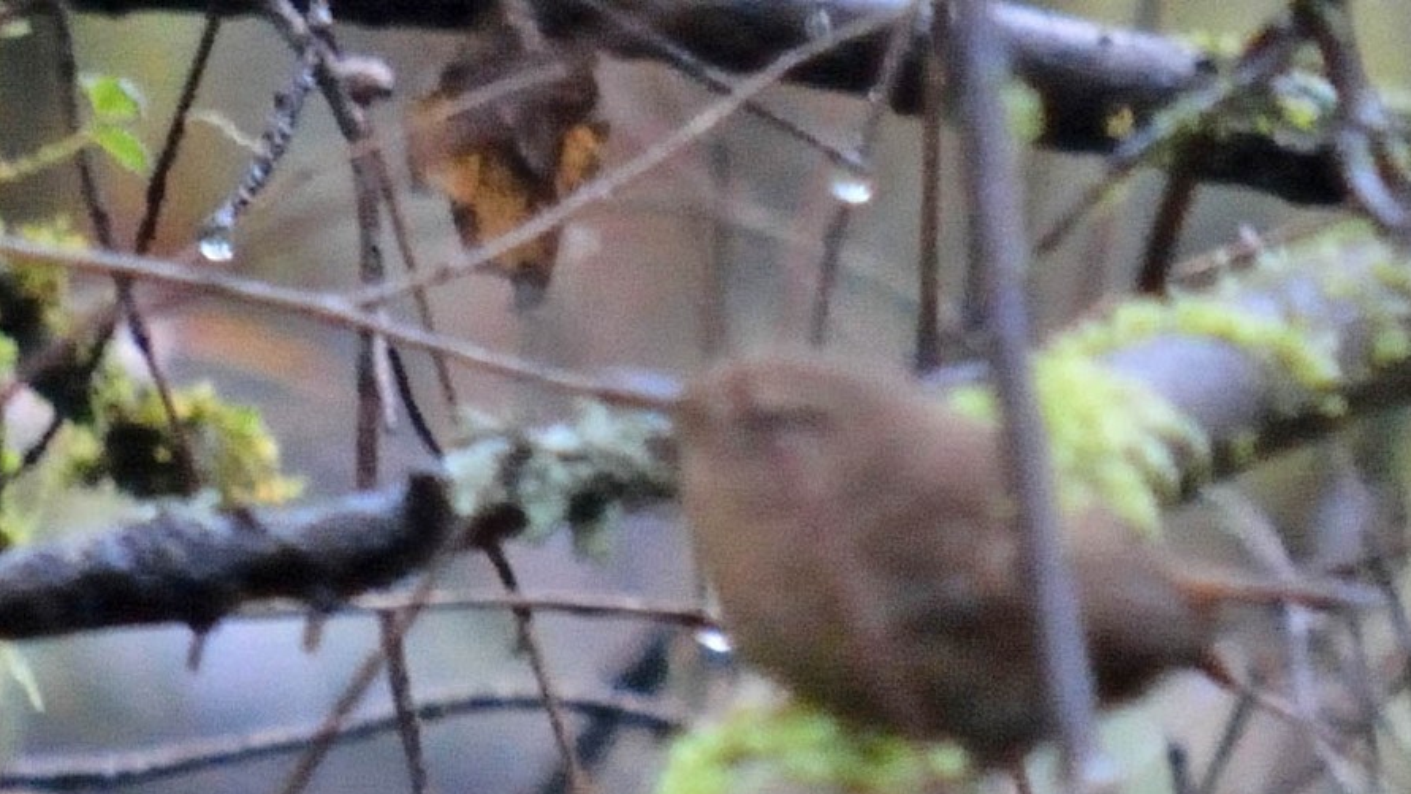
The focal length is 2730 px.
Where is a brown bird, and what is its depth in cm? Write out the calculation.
Position in the image: (914, 555)
Edges: (680, 454), (1221, 675)
Size in pixels = √((1221 − 680)² + (675 − 454)²) = 584 px
Real size ≈ 8.5 cm
Distance = focal length × real size / size in pixels = 2730 × 8.5 / 584 = 39.7 cm
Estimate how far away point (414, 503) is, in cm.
50.7
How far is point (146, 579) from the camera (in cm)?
51.2
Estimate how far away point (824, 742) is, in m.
0.408
